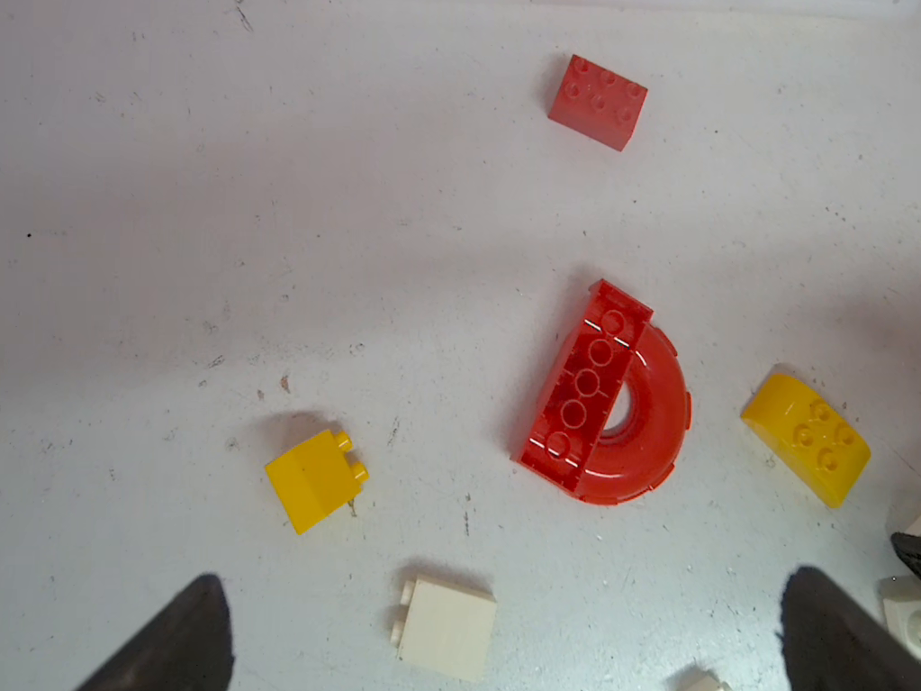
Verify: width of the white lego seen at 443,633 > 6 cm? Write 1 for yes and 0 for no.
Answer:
0
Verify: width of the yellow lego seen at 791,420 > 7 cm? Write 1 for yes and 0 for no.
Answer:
0
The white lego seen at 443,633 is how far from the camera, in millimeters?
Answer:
267 mm
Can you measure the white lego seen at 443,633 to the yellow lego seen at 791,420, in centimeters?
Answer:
19.7 cm
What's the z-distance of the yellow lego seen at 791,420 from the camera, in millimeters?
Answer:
311 mm
